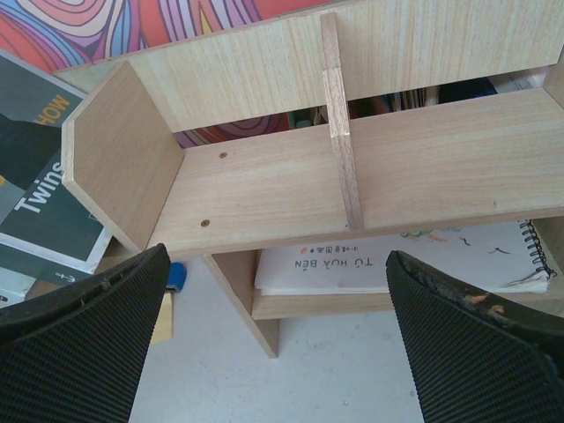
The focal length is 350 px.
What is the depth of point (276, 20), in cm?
28.4
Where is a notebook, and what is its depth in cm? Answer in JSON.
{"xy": [498, 257], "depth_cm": 33.4}
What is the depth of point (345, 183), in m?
0.230
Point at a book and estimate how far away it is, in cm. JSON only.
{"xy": [54, 241], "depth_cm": 25.5}
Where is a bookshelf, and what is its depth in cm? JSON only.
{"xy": [478, 160], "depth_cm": 28.0}
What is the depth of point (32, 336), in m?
0.070
